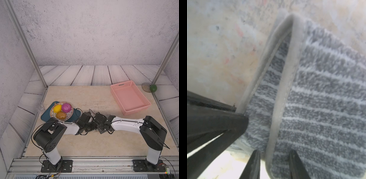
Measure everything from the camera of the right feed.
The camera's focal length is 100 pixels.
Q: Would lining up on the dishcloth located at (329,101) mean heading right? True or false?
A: true
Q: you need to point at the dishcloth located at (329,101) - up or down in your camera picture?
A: up
